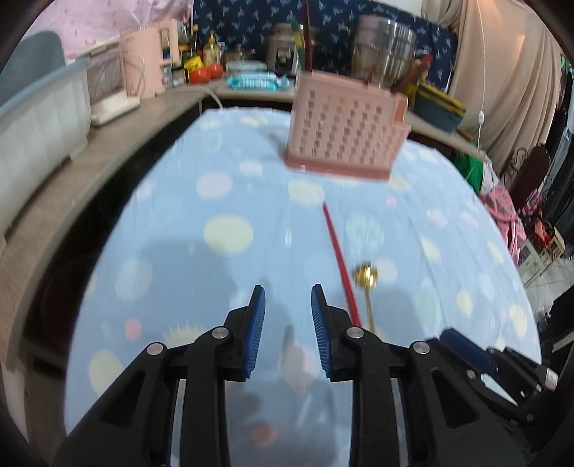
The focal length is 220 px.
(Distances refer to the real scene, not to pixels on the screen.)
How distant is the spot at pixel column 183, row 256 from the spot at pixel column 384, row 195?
28 cm

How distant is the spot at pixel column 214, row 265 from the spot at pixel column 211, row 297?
3 cm

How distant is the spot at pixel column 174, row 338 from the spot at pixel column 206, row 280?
6 cm

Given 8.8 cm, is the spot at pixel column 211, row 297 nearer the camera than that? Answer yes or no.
No

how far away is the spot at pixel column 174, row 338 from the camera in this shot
15 cm

